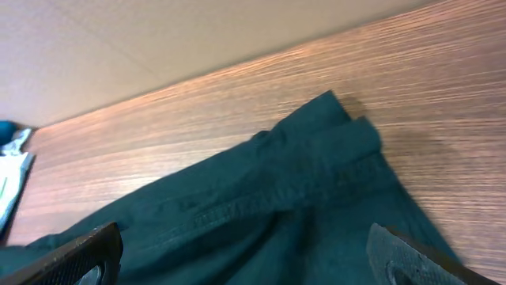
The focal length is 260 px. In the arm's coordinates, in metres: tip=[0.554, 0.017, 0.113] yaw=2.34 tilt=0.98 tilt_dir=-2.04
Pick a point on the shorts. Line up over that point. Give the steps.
Shorts: pixel (269, 214)
Spot straight below the gripper: (321, 255)
Error right in the picture ≈ -0.039 m
Error up in the picture ≈ 0.033 m
Picture right, in the arm's axes = (cos(yaw), sin(yaw)) = (cos(2.34), sin(2.34)) = (-0.696, 0.718)
Picture up, in the arm's axes = (-sin(yaw), cos(yaw)) = (-0.718, -0.696)
Move = error right · picture right + error up · picture up = -0.039 · (-0.696, 0.718) + 0.033 · (-0.718, -0.696) = (0.003, -0.051) m
New position = tip + move = (0.554, 0.017) + (0.003, -0.051) = (0.557, -0.034) m
Distance to move = √(0.003² + (-0.051)²) = 0.051 m
Lined up to begin with (within 0.02 m)? 0.051 ≥ 0.02, so no
